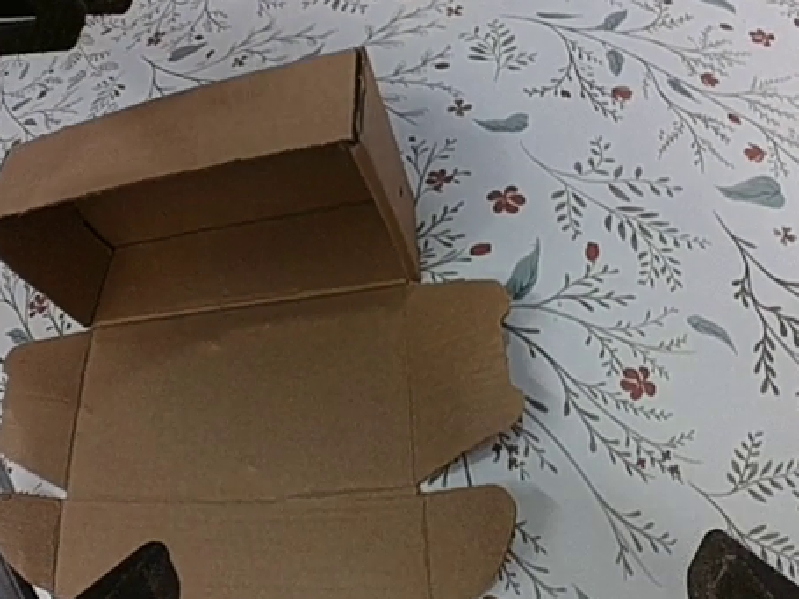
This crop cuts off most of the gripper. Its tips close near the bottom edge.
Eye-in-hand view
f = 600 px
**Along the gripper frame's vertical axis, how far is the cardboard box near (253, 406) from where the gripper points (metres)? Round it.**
down 0.07 metres

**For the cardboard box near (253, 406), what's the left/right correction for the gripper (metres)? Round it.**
left 0.07 metres

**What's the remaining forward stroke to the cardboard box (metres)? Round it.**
0.14 metres

